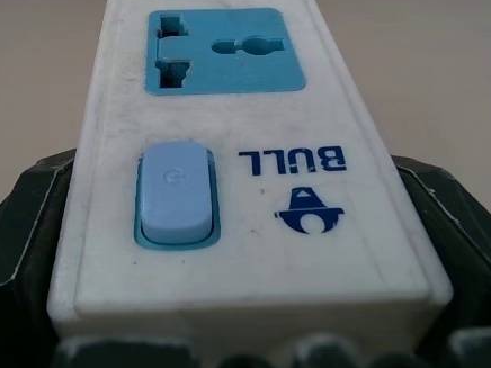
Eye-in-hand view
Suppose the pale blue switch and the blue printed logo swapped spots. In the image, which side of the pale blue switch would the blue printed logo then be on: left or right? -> left
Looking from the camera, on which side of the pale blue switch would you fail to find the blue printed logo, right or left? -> left
